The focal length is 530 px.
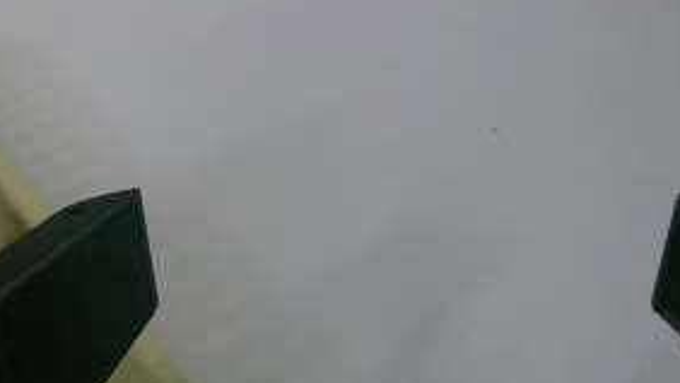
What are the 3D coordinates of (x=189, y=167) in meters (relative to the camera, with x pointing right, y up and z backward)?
(-0.069, 0.011, -0.246)

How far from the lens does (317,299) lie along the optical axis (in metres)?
0.208

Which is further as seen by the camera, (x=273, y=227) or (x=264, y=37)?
(x=264, y=37)

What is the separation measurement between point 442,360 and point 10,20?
0.294 meters

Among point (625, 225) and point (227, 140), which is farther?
point (227, 140)

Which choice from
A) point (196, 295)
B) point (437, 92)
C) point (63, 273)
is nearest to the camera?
point (63, 273)

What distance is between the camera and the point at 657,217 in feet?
0.726

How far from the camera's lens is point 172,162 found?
0.813ft

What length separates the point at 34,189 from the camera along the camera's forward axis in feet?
0.791

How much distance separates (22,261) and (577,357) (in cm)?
18.7

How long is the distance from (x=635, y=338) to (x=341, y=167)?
0.142 m

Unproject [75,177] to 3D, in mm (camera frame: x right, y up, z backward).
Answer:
(-120, 6, -245)

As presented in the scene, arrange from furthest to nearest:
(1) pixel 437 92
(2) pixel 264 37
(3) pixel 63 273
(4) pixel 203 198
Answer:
(2) pixel 264 37 > (1) pixel 437 92 > (4) pixel 203 198 > (3) pixel 63 273

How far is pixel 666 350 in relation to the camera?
191mm

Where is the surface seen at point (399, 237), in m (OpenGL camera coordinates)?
(0.025, -0.020, -0.222)

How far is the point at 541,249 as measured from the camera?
21.6 centimetres

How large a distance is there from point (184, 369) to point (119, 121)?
13.1cm

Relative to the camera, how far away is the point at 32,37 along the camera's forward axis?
0.298 m

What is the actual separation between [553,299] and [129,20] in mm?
265

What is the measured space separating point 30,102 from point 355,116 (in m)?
0.162

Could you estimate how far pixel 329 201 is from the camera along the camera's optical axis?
0.233 m

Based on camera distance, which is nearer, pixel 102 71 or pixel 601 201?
pixel 601 201

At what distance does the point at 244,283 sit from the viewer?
21.3cm
